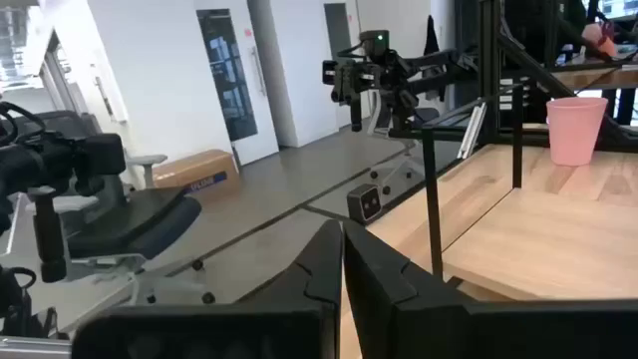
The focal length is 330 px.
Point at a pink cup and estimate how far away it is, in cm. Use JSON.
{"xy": [574, 113], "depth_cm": 52.8}
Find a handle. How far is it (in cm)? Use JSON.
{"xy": [253, 51], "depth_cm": 380.8}
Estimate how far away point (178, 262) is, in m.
2.123
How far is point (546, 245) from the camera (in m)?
0.305
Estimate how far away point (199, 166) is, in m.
3.043
